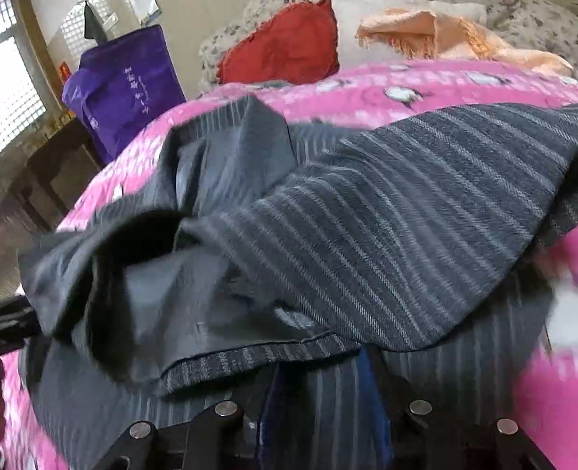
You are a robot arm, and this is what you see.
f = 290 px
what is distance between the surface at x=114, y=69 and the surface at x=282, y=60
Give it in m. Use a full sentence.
The real-world distance between the surface at x=114, y=69 and the surface at x=282, y=60 is approximately 0.45 metres.
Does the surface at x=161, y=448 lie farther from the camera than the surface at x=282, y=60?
Nope.
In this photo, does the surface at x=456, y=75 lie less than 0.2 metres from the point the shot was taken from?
Nope.
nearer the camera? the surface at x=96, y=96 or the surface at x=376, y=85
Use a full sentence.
Out of the surface at x=96, y=96 and the surface at x=376, y=85, closest to the camera is the surface at x=376, y=85.
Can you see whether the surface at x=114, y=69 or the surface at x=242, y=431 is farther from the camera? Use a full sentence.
Of the surface at x=114, y=69 and the surface at x=242, y=431, the one farther from the camera is the surface at x=114, y=69.
